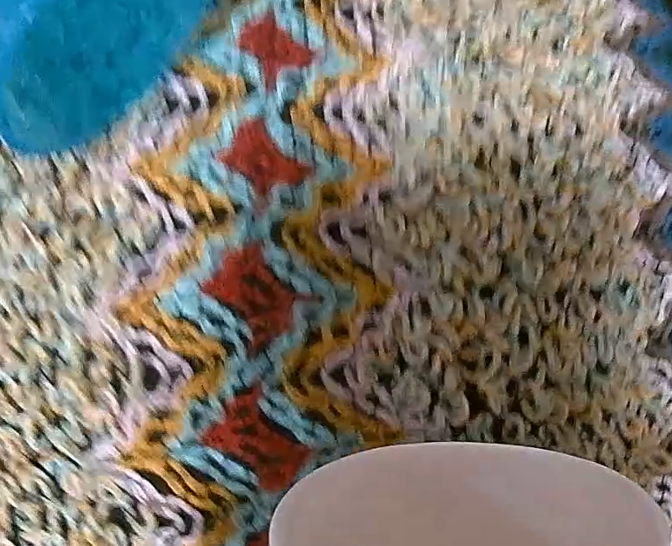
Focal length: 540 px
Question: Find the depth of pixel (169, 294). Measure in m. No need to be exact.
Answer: 0.14

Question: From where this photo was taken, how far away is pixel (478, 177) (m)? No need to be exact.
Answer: 0.15

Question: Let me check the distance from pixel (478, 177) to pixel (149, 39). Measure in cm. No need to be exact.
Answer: 10

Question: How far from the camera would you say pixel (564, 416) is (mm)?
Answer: 141

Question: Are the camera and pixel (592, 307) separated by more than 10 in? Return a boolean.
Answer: False

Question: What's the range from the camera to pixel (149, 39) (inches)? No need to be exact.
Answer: 5

